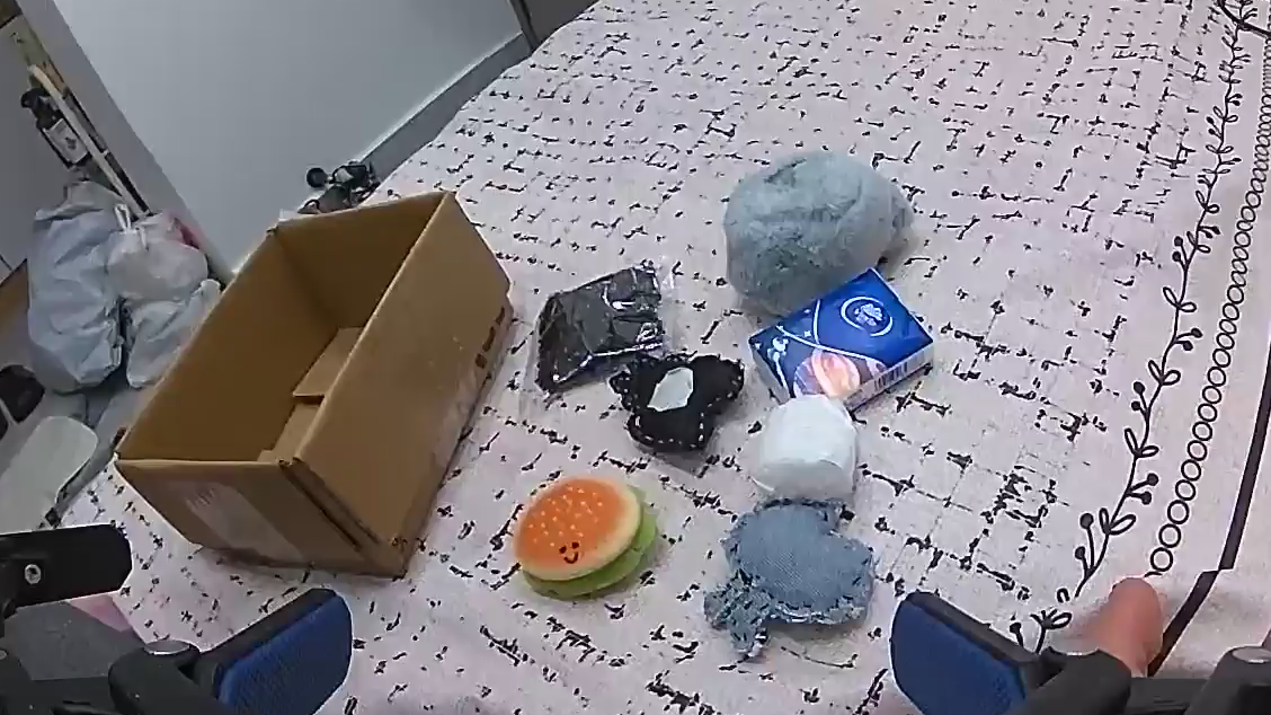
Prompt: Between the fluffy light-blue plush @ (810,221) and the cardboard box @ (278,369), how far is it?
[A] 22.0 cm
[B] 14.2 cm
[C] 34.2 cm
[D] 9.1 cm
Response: C

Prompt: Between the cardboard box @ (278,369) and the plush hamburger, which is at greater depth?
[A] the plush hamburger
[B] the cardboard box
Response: B

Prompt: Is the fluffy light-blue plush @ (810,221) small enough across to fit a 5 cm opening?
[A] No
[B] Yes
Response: A

